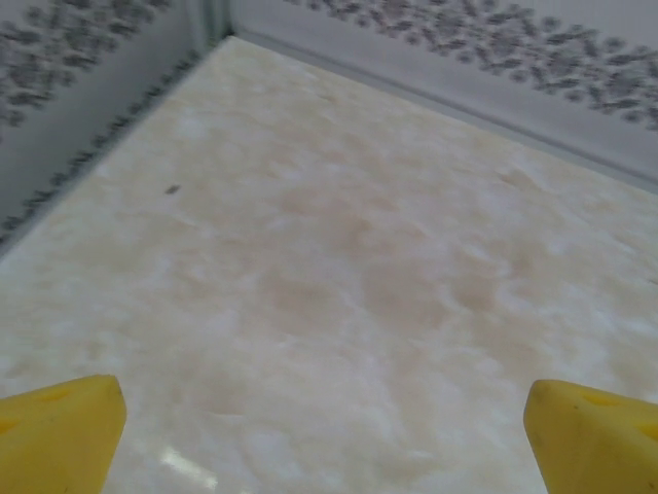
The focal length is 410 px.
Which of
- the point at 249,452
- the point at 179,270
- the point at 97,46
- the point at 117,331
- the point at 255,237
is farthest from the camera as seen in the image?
the point at 97,46

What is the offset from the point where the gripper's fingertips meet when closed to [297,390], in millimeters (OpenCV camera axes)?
(-18, 64, 190)

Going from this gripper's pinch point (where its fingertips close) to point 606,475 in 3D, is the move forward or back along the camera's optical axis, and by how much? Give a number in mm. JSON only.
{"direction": "back", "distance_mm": 25}

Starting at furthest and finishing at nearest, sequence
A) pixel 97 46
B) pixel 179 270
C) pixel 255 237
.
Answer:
pixel 97 46 → pixel 255 237 → pixel 179 270

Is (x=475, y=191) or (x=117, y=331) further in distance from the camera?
(x=475, y=191)

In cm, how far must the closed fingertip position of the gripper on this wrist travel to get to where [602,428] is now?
5.4

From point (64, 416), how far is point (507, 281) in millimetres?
339

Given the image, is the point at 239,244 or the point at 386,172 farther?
the point at 386,172

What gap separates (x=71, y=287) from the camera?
30.7cm

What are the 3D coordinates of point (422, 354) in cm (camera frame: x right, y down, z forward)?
(7.5, 7.8, 30.4)

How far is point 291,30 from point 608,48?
33.4 cm

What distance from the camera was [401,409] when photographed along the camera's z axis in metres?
0.283

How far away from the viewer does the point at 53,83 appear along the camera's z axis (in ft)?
1.152

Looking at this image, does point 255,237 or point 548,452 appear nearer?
point 548,452

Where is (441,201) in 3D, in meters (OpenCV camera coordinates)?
(0.112, -0.046, 0.381)

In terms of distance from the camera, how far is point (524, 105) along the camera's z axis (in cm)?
44.1

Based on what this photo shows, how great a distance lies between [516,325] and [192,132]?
1.121 feet

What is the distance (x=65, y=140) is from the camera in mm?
373

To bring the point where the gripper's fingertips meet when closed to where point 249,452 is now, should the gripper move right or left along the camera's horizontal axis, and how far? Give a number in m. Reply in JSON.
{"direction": "left", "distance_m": 0.048}

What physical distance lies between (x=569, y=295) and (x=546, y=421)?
303 millimetres

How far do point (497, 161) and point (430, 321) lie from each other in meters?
0.203

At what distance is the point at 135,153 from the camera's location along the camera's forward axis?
1.237 feet

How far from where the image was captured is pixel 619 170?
431 millimetres

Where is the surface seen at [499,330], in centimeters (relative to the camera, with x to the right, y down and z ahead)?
(14.0, 6.4, 31.9)

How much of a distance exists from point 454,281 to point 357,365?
112mm

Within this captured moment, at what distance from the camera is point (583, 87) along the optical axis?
1.333 ft

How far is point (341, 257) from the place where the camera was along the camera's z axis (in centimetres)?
34.0
